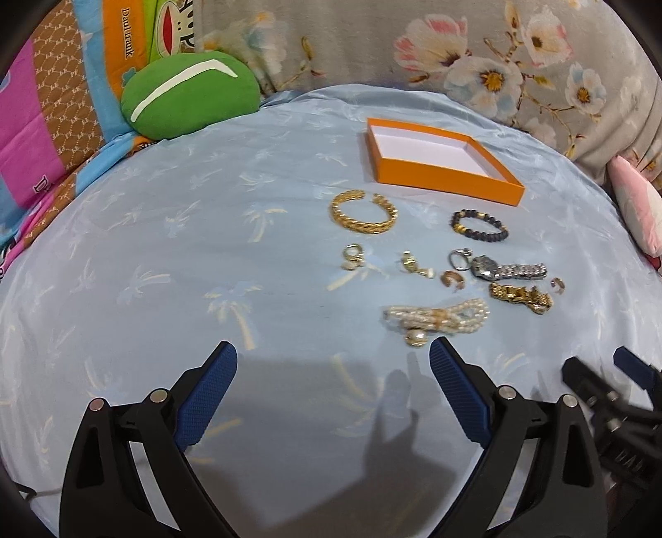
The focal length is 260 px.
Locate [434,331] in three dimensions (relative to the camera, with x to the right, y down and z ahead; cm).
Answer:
(6.5, 3.9, 14.7)

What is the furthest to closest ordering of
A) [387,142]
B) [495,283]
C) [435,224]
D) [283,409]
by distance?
[387,142], [435,224], [495,283], [283,409]

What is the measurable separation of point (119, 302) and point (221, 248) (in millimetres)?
101

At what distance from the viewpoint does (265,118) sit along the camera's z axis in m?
0.454

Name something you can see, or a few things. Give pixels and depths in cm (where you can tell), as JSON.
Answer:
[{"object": "floral quilt", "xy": [476, 54]}, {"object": "gold bangle", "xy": [363, 212]}, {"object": "green cushion", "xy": [188, 97], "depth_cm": 40.5}, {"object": "gold watch", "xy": [521, 296], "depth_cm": 16.2}, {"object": "empty orange box", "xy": [445, 182], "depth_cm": 26.7}, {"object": "colourful blanket", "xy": [50, 116]}]

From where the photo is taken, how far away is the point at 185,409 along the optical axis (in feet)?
0.208

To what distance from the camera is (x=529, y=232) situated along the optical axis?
23.5cm

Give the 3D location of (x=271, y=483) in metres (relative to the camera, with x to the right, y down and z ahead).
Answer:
(-0.028, 0.102, 0.087)

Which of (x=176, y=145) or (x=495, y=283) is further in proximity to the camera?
(x=176, y=145)

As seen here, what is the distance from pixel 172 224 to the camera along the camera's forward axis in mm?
213

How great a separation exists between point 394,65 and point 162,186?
1.912ft

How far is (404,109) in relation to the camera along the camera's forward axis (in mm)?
487

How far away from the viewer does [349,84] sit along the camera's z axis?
516mm

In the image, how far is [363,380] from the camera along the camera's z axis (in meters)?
0.127

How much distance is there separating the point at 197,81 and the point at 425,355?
0.663 m

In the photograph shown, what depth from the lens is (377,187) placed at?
0.888 feet

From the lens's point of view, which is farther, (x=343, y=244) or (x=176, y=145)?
(x=176, y=145)

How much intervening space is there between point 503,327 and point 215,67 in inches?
28.71
